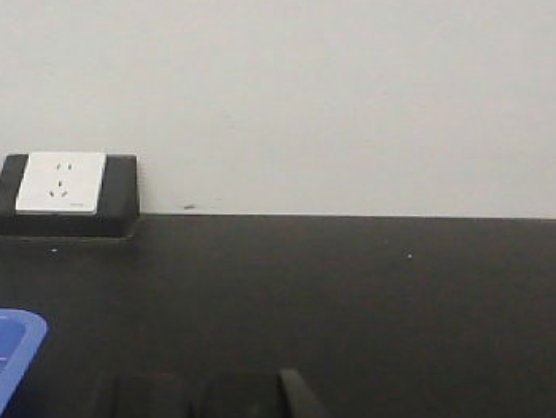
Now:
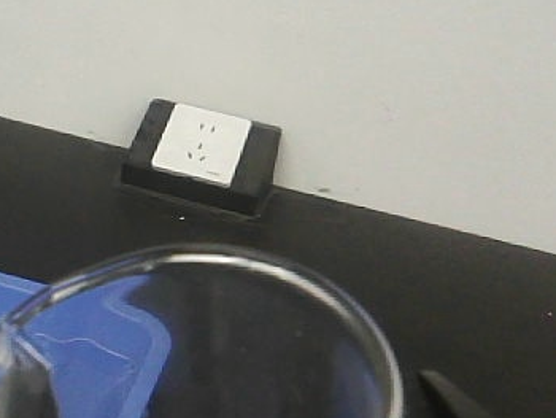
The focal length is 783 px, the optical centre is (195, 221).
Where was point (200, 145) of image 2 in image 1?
[60, 183]
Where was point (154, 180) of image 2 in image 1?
[22, 225]
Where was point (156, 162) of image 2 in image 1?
[20, 207]
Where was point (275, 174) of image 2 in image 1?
[139, 199]
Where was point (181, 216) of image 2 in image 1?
[54, 250]
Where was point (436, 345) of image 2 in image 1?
[311, 297]
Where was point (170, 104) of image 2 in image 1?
[25, 155]
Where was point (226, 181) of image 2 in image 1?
[91, 209]
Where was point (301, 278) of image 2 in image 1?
moved
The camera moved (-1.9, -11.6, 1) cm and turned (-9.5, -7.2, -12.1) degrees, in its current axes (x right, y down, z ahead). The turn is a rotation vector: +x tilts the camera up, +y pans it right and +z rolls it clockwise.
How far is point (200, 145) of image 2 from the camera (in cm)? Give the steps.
Match in image 1: (60, 183)
Lens distortion: small
With the camera's turn undone = (60, 183) rotated by (9.5, 7.2, 12.1) degrees = (182, 35)
Shift in y = 35 - 145 = -110 px
Pixels from centre = 35 - 221 = -186 px
Depth = (focal length * move down - pixels from centre * move ahead) / shift = (783 * (-11.6) - (-186) * 1) / (-110) = (-9082.8 - (-186)) / (-110) = -8896.8 / (-110) = 80.9 cm
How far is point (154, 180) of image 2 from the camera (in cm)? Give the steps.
Match in image 1: (22, 225)
Lens distortion: small
With the camera's turn undone = (22, 225) rotated by (9.5, 7.2, 12.1) degrees = (137, 70)
Shift in y = 70 - 180 = -110 px
Pixels from centre = 70 - 221 = -151 px
Depth = (focal length * move down - pixels from centre * move ahead) / shift = (783 * (-11.6) - (-151) * 1) / (-110) = (-9082.8 - (-151)) / (-110) = -8931.8 / (-110) = 81.2 cm
